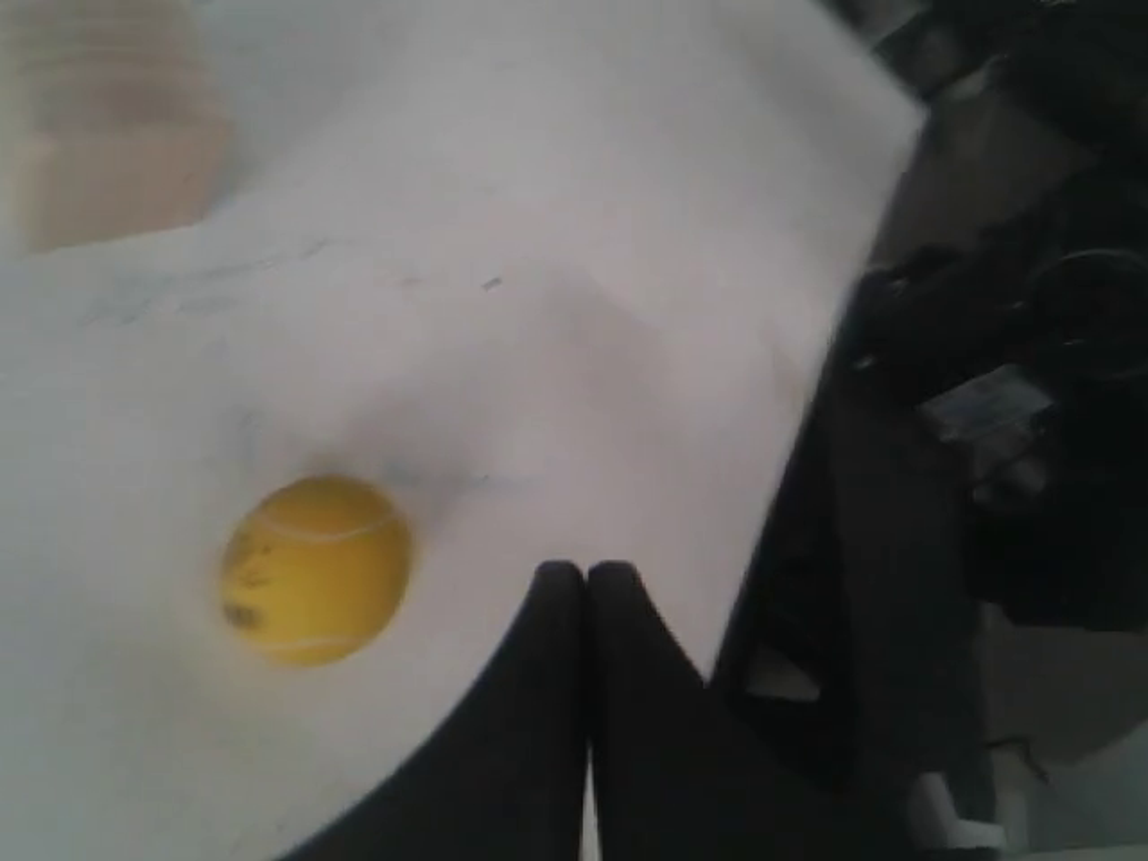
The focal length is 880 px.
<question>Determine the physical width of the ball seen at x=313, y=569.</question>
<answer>Maybe 6.2 cm.</answer>
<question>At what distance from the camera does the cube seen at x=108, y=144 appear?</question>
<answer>Its depth is about 28.9 cm.</answer>
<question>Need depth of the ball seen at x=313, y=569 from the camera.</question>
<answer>I'd say 26.7 cm.</answer>
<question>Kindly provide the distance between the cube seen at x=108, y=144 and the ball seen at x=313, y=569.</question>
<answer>15.3 cm</answer>
